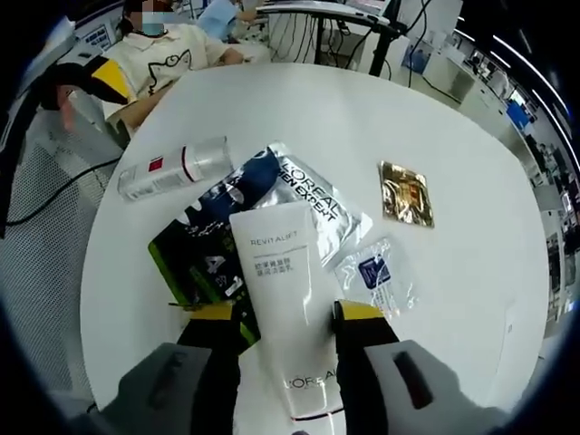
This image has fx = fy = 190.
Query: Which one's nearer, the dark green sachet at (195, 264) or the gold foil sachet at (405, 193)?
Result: The dark green sachet.
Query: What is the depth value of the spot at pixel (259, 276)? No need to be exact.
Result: 12 cm.
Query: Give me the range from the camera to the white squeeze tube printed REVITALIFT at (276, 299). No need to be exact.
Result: 12 cm.
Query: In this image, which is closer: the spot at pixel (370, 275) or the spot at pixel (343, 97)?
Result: The spot at pixel (370, 275).
